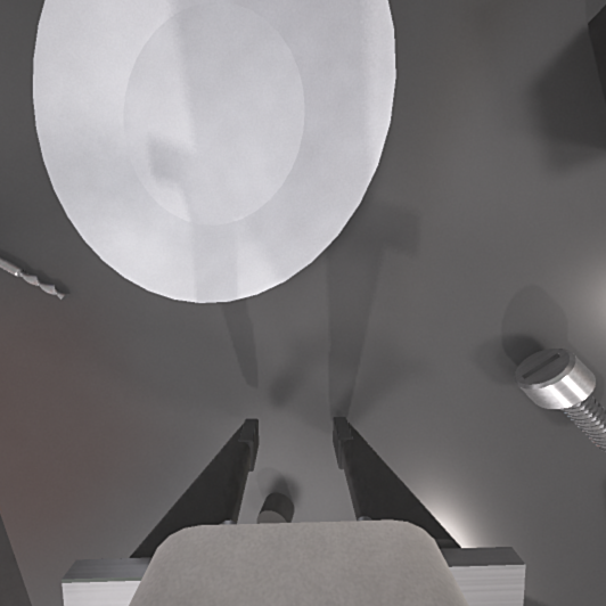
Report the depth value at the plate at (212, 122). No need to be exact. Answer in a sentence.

From where the picture was taken, the plate at (212, 122) is about 14 centimetres away.

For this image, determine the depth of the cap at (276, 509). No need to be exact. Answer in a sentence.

The depth at the cap at (276, 509) is 17 centimetres.

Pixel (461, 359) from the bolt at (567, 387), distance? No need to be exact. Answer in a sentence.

The distance of pixel (461, 359) from the bolt at (567, 387) is about 4 centimetres.

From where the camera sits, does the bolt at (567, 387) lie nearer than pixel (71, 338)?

Yes.

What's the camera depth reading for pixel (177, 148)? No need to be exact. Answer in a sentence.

Measured from the camera, pixel (177, 148) is 15 centimetres away.

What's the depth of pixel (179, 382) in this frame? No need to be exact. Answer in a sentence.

Looking through the camera, pixel (179, 382) is about 18 centimetres away.

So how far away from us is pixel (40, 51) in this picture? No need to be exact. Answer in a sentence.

From the viewpoint of this photo, pixel (40, 51) is 14 centimetres away.

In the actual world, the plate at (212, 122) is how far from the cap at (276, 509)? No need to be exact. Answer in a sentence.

The plate at (212, 122) and the cap at (276, 509) are 21 centimetres apart.

